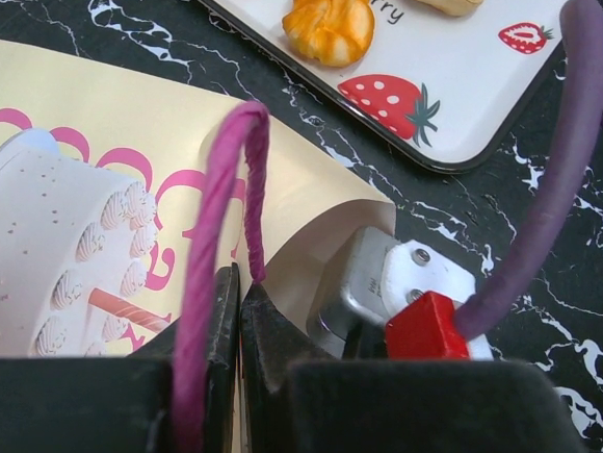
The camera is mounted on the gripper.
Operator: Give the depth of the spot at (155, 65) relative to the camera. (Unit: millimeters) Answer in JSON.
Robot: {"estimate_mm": 353}
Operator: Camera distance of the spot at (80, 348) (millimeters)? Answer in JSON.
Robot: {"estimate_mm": 156}
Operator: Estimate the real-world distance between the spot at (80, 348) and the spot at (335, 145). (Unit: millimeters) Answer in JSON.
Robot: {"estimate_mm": 259}
